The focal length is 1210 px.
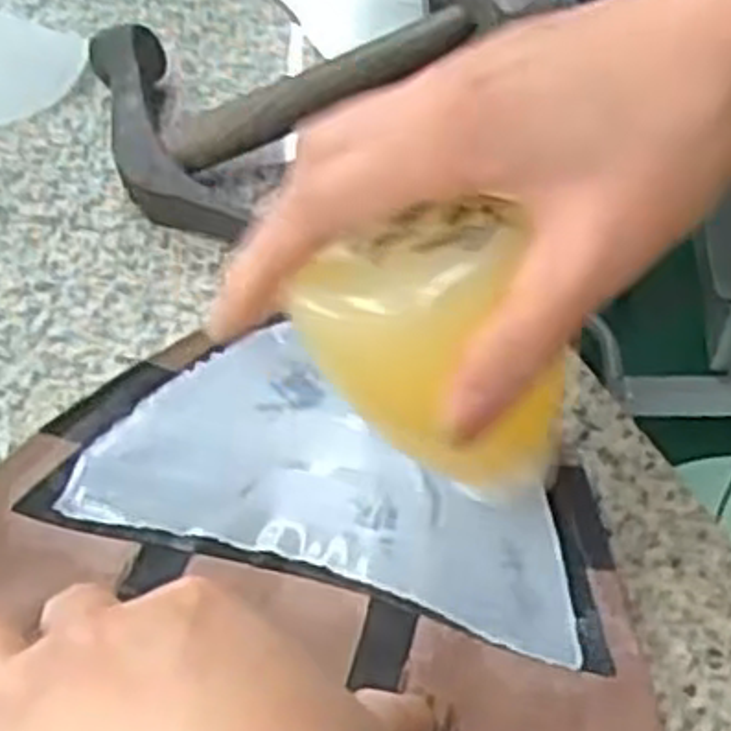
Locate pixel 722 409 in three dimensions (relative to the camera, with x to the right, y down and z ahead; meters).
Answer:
(0.379, 0.047, 1.252)

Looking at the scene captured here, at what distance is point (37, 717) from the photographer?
0.202m

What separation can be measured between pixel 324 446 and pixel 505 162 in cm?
12.3

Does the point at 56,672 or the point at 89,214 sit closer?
the point at 56,672

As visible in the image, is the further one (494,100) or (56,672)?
(494,100)

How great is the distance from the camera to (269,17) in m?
0.539

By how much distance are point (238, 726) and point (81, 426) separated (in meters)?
0.190

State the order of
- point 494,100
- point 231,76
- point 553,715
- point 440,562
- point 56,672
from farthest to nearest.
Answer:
point 231,76 → point 440,562 → point 553,715 → point 494,100 → point 56,672

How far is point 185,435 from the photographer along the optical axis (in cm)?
35.5

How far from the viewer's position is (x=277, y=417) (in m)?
0.360

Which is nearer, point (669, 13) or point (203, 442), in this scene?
point (669, 13)

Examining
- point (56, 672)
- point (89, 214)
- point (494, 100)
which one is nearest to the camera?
point (56, 672)

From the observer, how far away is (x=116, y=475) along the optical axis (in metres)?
0.347

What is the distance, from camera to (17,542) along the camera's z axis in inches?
13.38

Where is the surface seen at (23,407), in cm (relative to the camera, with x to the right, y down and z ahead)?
(-10.6, 1.3, 38.9)

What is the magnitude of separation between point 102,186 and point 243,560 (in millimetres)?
184

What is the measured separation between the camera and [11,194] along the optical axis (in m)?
0.465

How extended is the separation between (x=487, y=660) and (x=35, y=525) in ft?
0.427

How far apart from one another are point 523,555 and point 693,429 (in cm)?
99.6

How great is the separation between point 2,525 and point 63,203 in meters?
0.156

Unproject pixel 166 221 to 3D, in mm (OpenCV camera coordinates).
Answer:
(-70, -51, 441)

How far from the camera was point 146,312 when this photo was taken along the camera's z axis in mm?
414

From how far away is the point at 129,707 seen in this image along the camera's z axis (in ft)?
0.623
